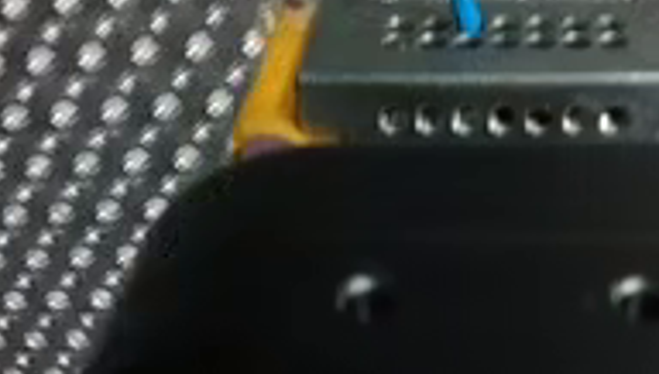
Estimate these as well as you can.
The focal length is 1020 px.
- When you look at this picture and think about how far things are from the camera, which would you say is nearer, the surface at (183, 56) or the grey connector at (506, 104)? Reply in plain English.
- I'd say the grey connector at (506, 104).
- Is the surface at (406, 90) more distant from the camera than 0.2 m?
- no
- Which is farther away in this picture, the surface at (519, 327) or the surface at (585, 46)? Reply in plain English.
- The surface at (585, 46) is farther.
- Length of the straight line joining the grey connector at (506, 104) and the surface at (338, 289)? Reply in plain English.
- Close to 0.049 m.
- For the log: distance between the surface at (406, 90) and the surface at (183, 56)? Reply in plain English.
- About 0.241 m, straight-line.
